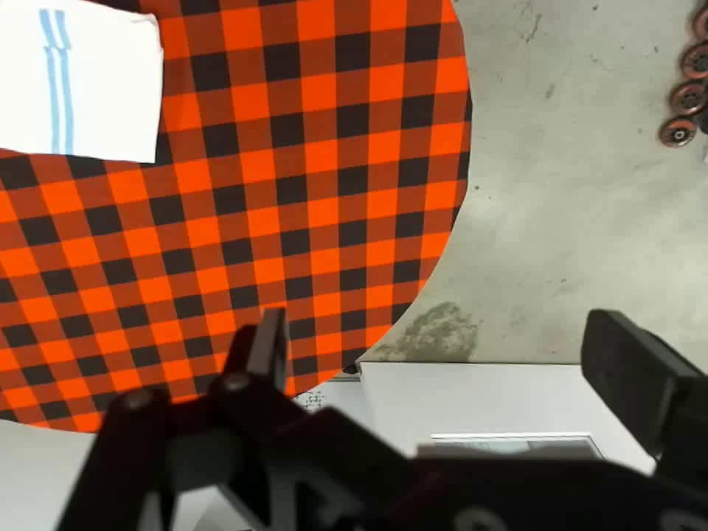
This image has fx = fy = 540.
Q: Can you measure the spot at pixel <553, 254> to the spot at pixel <699, 385> (centimeters)?
A: 168.9
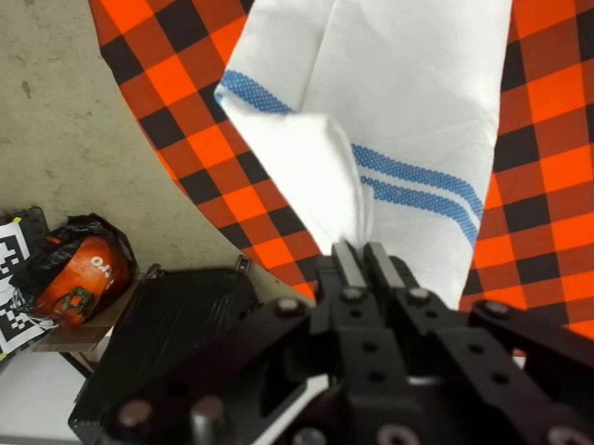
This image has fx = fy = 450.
Q: Can you measure the spot at pixel <106, 218> to the spot at pixel <293, 21> (centimeters)?
A: 160.0
